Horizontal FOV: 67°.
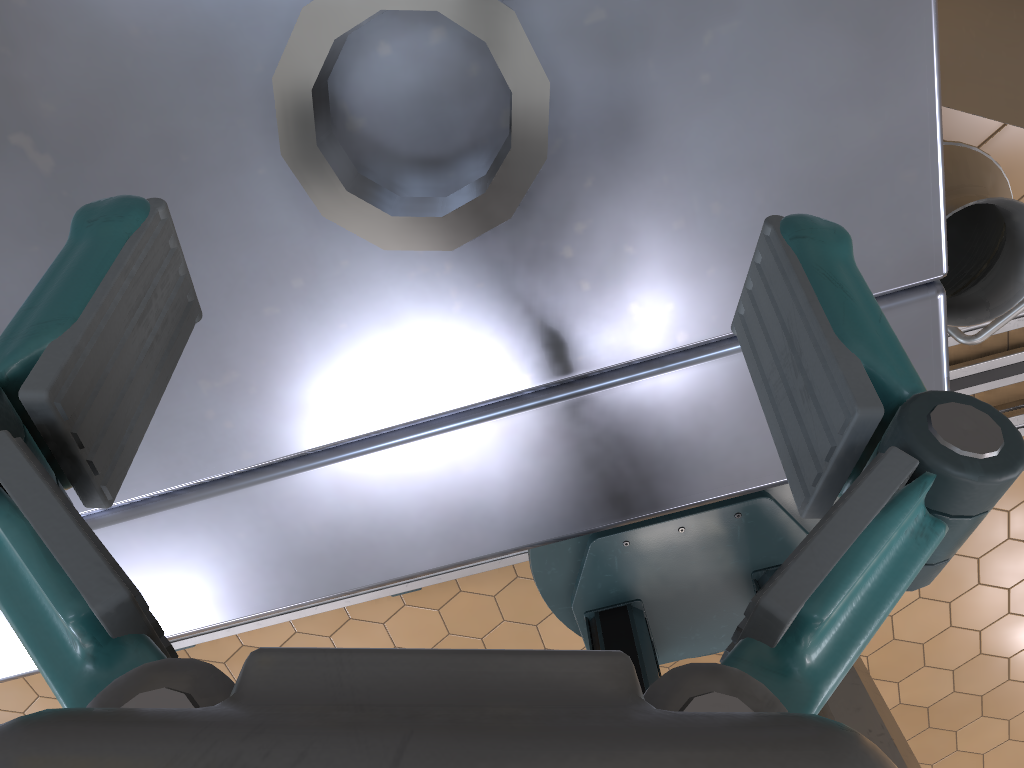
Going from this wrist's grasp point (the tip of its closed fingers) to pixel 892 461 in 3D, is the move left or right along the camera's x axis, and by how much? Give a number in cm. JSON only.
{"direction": "right", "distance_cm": 5.2}

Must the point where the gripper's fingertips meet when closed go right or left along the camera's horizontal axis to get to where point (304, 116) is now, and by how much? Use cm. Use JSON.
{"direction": "left", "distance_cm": 4.1}

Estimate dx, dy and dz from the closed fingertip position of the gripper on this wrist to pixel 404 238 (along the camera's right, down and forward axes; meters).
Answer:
(-0.020, -0.016, 0.061)

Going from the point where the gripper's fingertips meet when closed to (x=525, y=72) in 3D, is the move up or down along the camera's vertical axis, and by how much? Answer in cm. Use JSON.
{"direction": "up", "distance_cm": 5.1}

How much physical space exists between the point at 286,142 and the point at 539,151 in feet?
0.198

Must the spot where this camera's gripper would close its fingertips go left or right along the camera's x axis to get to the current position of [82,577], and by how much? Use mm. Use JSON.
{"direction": "left", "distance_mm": 35}

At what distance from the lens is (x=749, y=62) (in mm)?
197

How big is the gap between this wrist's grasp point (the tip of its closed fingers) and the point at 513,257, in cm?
8.7

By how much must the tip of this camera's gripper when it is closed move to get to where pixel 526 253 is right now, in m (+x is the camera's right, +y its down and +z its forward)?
(0.011, -0.016, 0.084)

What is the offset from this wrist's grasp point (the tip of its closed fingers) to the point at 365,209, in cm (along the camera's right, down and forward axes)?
(-2.9, -2.2, 5.7)

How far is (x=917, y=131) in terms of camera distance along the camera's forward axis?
8.13 inches

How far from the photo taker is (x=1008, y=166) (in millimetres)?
1086

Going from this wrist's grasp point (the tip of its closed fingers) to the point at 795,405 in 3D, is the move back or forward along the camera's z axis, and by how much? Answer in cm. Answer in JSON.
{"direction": "back", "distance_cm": 2.0}

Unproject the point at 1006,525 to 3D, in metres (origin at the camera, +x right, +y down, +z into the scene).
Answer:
(0.878, 0.251, 1.378)

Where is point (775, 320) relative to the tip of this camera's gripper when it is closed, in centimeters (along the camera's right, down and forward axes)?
(4.9, 1.1, -1.3)

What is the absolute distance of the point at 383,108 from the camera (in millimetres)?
200

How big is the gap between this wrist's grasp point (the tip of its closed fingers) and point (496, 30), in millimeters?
71

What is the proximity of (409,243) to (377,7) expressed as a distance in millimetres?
54

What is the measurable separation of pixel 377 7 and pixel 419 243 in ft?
0.178

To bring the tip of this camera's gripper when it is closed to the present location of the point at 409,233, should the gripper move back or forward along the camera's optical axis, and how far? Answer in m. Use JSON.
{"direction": "forward", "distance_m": 0.061}
